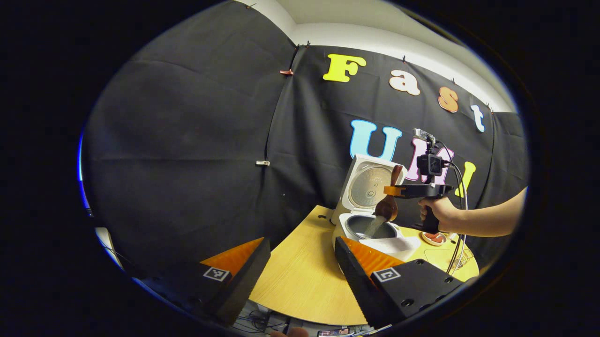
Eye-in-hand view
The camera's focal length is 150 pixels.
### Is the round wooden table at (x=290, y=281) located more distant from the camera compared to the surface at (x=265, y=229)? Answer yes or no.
No.

